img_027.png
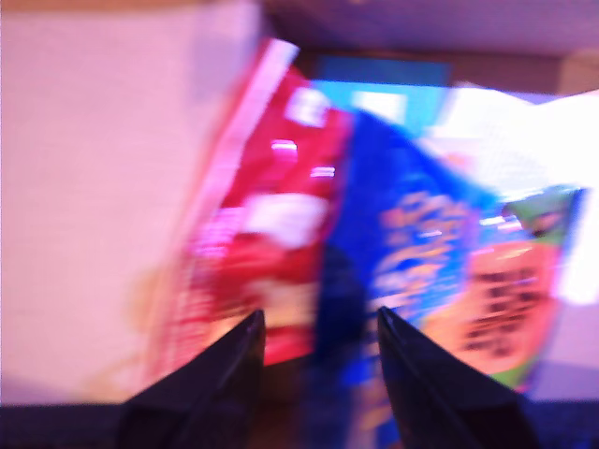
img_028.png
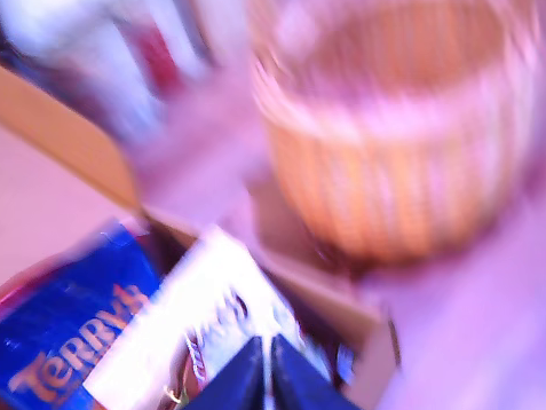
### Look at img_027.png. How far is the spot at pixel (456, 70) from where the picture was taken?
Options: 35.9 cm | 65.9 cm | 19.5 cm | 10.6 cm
19.5 cm

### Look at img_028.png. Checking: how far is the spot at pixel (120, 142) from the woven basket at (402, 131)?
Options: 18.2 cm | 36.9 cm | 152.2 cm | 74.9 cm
36.9 cm

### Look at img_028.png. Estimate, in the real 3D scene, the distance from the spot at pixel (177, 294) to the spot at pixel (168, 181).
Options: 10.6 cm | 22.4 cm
22.4 cm

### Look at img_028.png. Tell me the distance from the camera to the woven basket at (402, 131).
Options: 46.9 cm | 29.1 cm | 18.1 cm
29.1 cm

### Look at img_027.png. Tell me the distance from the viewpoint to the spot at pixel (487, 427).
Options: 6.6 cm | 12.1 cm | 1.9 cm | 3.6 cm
6.6 cm

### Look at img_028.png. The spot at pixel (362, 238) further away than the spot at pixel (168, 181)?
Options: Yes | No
No

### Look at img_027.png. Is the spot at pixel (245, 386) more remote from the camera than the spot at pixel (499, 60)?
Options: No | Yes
No

